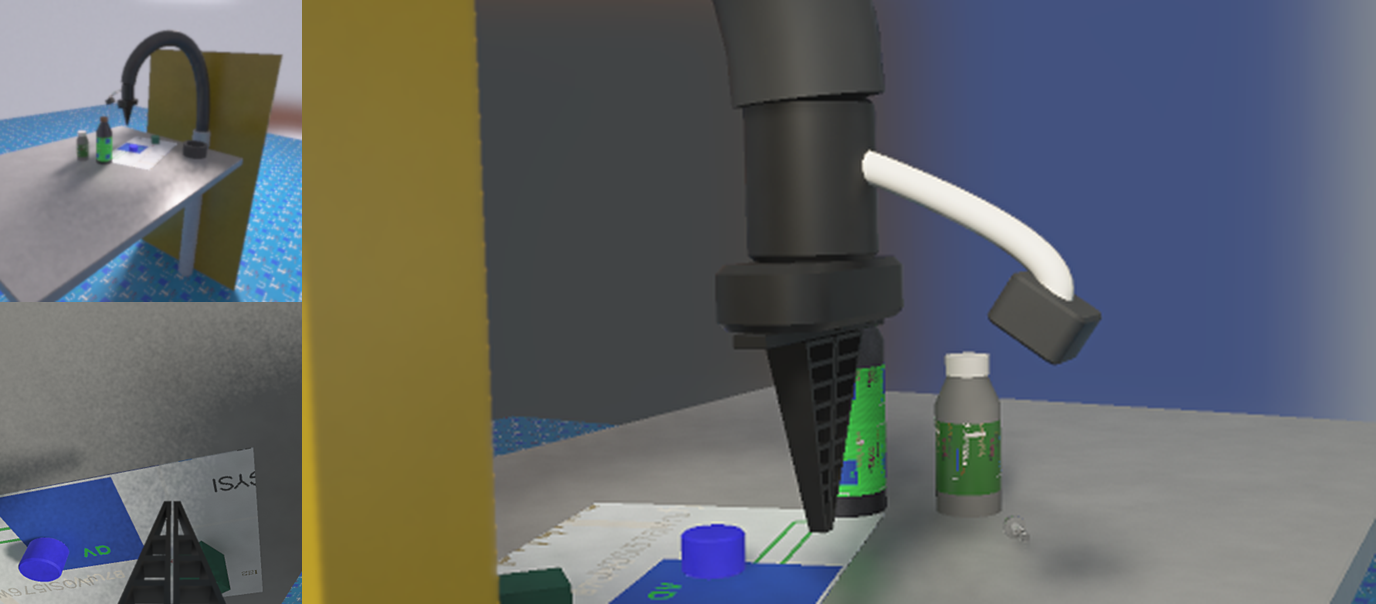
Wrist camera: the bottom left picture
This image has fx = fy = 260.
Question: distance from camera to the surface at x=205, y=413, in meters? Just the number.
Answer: 0.17

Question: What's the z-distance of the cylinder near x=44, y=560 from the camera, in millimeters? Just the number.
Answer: 237

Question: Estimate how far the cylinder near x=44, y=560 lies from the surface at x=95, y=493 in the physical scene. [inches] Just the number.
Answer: 3

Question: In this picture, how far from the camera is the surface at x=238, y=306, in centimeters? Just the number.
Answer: 13

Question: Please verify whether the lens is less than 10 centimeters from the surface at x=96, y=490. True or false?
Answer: false

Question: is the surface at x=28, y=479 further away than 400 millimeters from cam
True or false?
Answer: false

